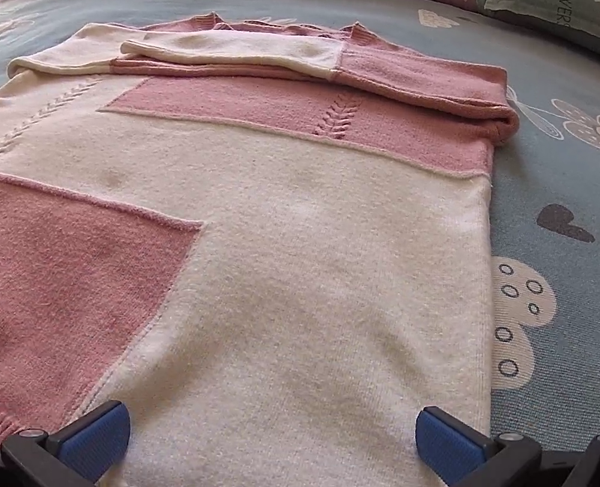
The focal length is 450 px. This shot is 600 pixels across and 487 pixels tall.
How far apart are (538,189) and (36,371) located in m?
0.308

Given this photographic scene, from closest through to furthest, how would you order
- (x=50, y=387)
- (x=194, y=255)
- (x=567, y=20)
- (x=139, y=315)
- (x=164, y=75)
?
(x=50, y=387), (x=139, y=315), (x=194, y=255), (x=164, y=75), (x=567, y=20)

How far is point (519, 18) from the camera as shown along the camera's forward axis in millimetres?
715

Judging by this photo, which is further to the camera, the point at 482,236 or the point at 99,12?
the point at 99,12

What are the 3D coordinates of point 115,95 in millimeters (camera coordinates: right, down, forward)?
(-148, -126, 332)

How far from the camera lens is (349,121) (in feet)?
0.996

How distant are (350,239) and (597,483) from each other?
16.1 centimetres

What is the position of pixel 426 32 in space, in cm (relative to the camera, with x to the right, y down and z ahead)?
(17.8, -30.2, 56.3)

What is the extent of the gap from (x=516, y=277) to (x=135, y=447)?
0.633 feet

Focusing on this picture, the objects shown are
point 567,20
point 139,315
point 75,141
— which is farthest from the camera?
point 567,20

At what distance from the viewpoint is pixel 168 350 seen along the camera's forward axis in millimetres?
162

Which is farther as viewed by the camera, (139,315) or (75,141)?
(75,141)

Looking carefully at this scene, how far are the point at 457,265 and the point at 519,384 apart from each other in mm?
64

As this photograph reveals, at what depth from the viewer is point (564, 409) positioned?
0.155 meters

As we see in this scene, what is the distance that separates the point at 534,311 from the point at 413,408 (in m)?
0.090

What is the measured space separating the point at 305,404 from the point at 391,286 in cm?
6.9

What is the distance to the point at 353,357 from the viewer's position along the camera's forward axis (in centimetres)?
16.7

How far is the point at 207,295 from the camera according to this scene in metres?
0.183

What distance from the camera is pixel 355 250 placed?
21.0 centimetres

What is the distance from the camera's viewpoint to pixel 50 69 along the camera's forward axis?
37.6 cm

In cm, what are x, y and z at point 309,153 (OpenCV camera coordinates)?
(0.6, -5.6, 27.3)

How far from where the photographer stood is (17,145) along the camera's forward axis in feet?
0.886

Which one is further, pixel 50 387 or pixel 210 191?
pixel 210 191
